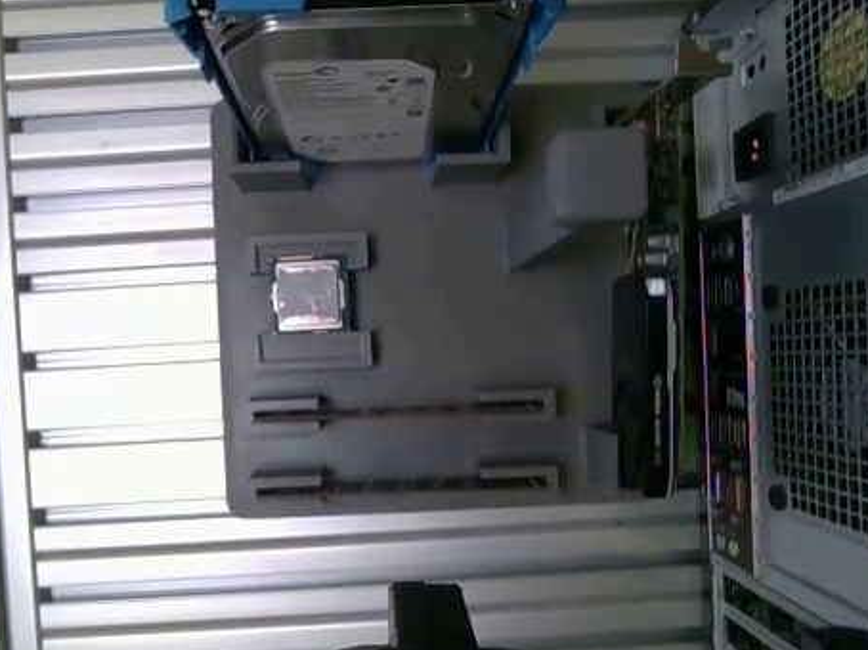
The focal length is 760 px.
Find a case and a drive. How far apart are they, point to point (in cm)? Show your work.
Case: at (851, 251), depth ≈ 25.2 cm
Drive: at (354, 88), depth ≈ 27.1 cm
Difference across the image ≈ 17.9 cm
Depth difference = 27.1 - 25.2 = 1.9 cm
Straight-line distance = √(difference across the image² + depth difference²) = √(17.9² + 1.9²) = 18.0 cm
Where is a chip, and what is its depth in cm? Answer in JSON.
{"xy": [312, 293], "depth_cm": 35.6}
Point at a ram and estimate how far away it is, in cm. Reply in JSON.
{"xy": [402, 411], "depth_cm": 36.6}
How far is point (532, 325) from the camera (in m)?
0.368
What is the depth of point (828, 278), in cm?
26.6
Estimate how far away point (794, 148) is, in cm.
30.8
